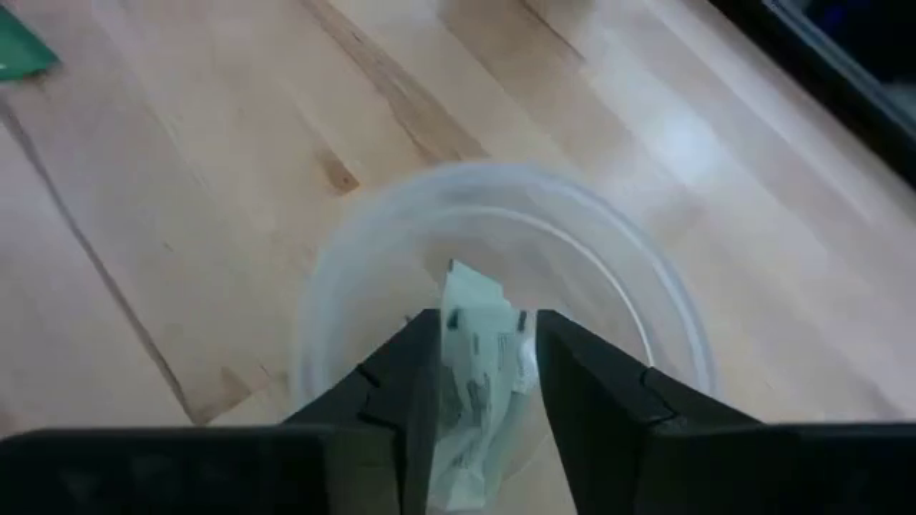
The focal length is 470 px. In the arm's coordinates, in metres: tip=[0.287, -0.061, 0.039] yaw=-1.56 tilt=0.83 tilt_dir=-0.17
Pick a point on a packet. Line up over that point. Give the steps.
Packet: pixel (477, 341)
Where the gripper would land: (485, 350)
Error right in the picture ≈ -0.002 m
Error up in the picture ≈ 0.003 m
Picture right, in the arm's axes = (cos(yaw), sin(yaw)) = (cos(-1.56), sin(-1.56)) = (0.011, -1.000)
Picture up, in the arm's axes = (-sin(yaw), cos(yaw)) = (1.000, 0.011)
Move = error right * picture right + error up * picture up = -0.002 * (0.011, -1.000) + 0.003 * (1.000, 0.011) = (0.003, 0.002) m
New position = tip + move = (0.287, -0.061) + (0.003, 0.002) = (0.290, -0.059) m
Length of the move = sqrt(0.003^2 + 0.002^2) = 0.004 m
Already lined up (within 0.02 m)? 0.004 < 0.02, so yes
